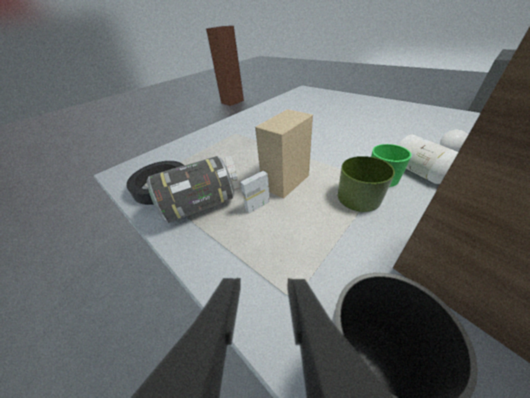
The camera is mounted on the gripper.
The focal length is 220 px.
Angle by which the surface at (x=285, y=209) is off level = 0°
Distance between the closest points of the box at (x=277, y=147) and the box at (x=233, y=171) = 4 centimeters
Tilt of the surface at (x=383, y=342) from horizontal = 0°
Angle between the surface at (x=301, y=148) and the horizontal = 90°
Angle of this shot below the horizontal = 41°
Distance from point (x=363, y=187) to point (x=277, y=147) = 13 centimeters
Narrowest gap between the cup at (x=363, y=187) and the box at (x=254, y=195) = 11 centimeters
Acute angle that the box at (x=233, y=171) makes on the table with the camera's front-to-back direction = 11°
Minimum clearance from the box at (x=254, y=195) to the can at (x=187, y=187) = 2 centimeters
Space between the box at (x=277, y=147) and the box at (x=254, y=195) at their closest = 2 centimeters
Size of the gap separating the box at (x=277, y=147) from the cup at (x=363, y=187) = 6 centimeters
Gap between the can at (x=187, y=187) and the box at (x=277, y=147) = 5 centimeters
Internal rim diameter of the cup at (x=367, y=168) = 7 centimeters
